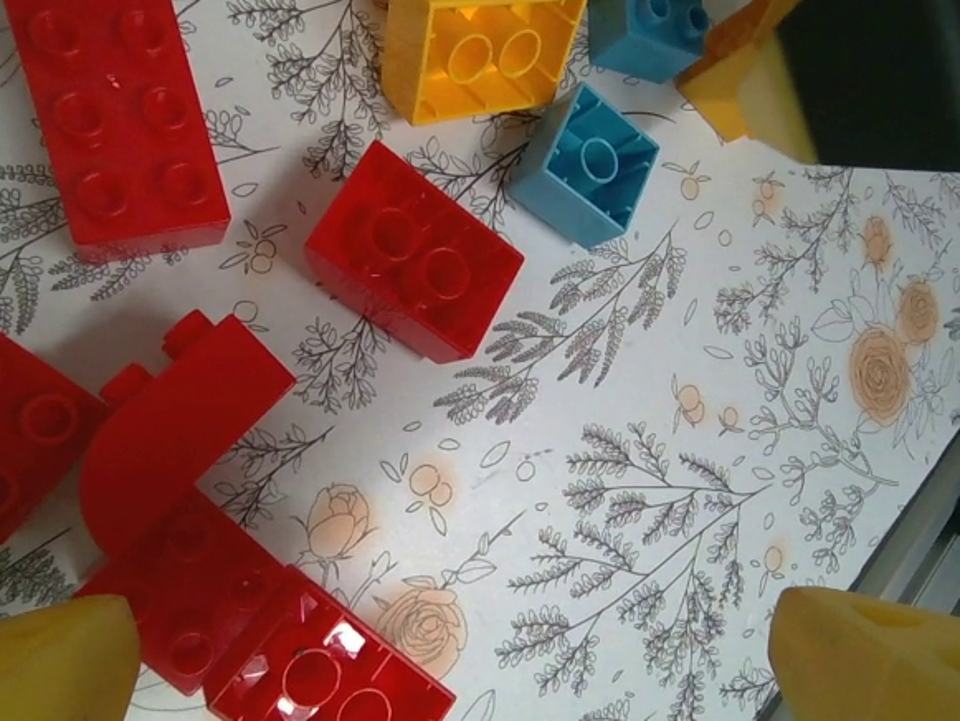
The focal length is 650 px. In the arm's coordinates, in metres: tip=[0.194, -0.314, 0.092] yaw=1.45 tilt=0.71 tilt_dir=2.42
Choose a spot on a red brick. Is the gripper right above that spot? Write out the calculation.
Red brick: at (331, 697)
Where the gripper would land: (321, 552)
Gap right in the picture ≈ -0.003 m
Gap up in the picture ≈ -0.029 m
Picture right, in the arm's axes = (cos(yaw), sin(yaw)) = (cos(1.45), sin(1.45)) = (0.121, 0.993)
Picture up, in the arm's axes = (-sin(yaw), cos(yaw)) = (-0.993, 0.121)
Move = gap right · picture right + gap up · picture up = -0.003 · (0.121, 0.993) + (-0.029) · (-0.993, 0.121) = (0.028, -0.006) m
New position = tip + move = (0.194, -0.314) + (0.028, -0.006) = (0.222, -0.320) m
Distance to move = √(0.028² + (-0.006)²) = 0.029 m
Lined up (within 0.02 m)? 0.029 ≥ 0.02, so no
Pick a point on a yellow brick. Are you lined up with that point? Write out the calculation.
Yellow brick: at (478, 53)
Where the gripper would land: (321, 552)
Gap right in the picture ≈ 0.033 m
Gap up in the picture ≈ 0.127 m
Picture right, in the arm's axes = (cos(yaw), sin(yaw)) = (cos(1.45), sin(1.45)) = (0.121, 0.993)
Picture up, in the arm's axes = (-sin(yaw), cos(yaw)) = (-0.993, 0.121)
Move = gap right · picture right + gap up · picture up = 0.033 · (0.121, 0.993) + 0.127 · (-0.993, 0.121) = (-0.122, 0.048) m
New position = tip + move = (0.194, -0.314) + (-0.122, 0.048) = (0.072, -0.266) m
Distance to move = √((-0.122)² + 0.048²) = 0.131 m
Lined up (within 0.02 m)? 0.131 ≥ 0.02, so no
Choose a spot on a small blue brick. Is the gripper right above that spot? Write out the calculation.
Small blue brick: at (587, 162)
Where the gripper would land: (321, 552)
Gap right in the picture ≈ 0.073 m
Gap up in the picture ≈ 0.108 m
Picture right, in the arm's axes = (cos(yaw), sin(yaw)) = (cos(1.45), sin(1.45)) = (0.121, 0.993)
Picture up, in the arm's axes = (-sin(yaw), cos(yaw)) = (-0.993, 0.121)
Move = gap right · picture right + gap up · picture up = 0.073 · (0.121, 0.993) + 0.108 · (-0.993, 0.121) = (-0.098, 0.086) m
New position = tip + move = (0.194, -0.314) + (-0.098, 0.086) = (0.096, -0.228) m
Distance to move = √((-0.098)² + 0.086²) = 0.130 m
Lined up (within 0.02 m)? 0.130 ≥ 0.02, so no
